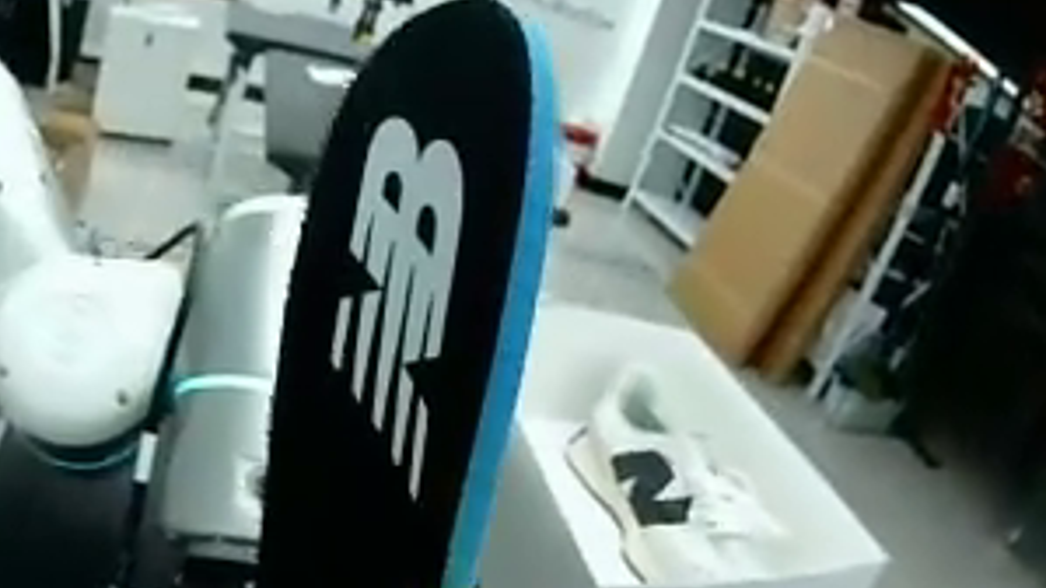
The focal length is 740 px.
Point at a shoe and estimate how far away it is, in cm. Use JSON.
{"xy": [694, 526], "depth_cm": 63.4}
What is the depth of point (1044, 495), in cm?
291.6
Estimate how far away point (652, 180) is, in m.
5.09
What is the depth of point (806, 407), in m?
3.16
